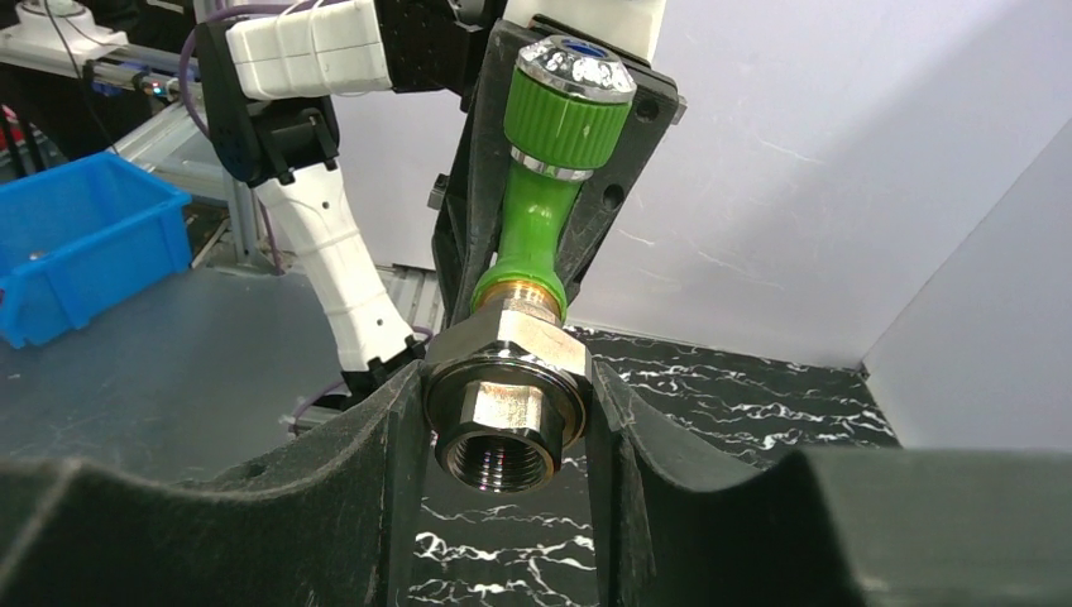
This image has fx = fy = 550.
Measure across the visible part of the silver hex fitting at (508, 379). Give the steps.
Actual size ≈ 4.6 cm
Opposite edges: (508, 299), (508, 492)
Apparent size = 492 - 299 = 193 px
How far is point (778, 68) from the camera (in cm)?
65.6
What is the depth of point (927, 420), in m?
0.82
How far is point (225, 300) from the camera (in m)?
0.74
